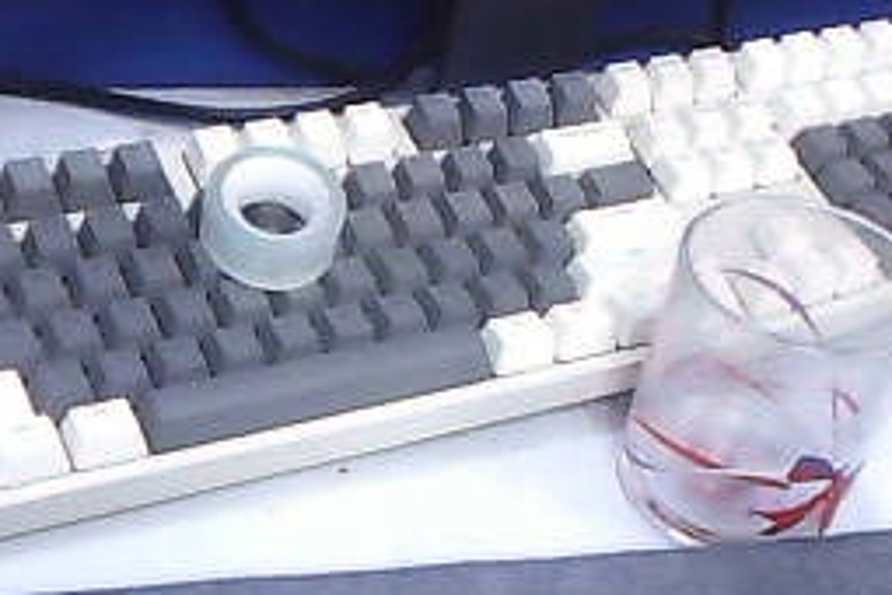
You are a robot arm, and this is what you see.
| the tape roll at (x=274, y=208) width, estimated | 4.6 cm. |
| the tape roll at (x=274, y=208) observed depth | 52.5 cm. |
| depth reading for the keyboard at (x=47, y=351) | 49.0 cm. |
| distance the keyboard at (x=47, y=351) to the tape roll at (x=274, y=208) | 9.3 cm. |
